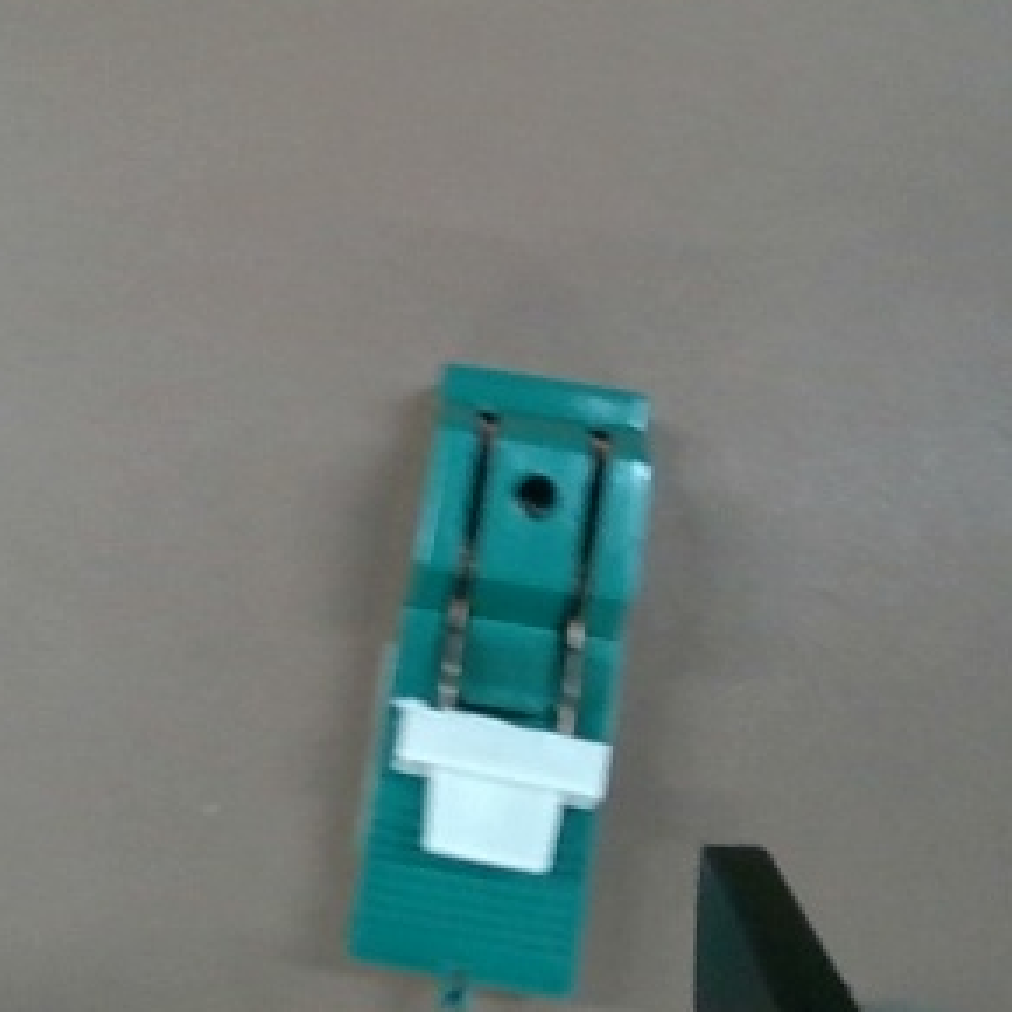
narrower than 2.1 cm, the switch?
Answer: No
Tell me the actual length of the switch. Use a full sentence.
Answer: A ruler laid along the switch would read about 12 cm.
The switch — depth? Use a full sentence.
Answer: The depth of the switch is 26 cm.
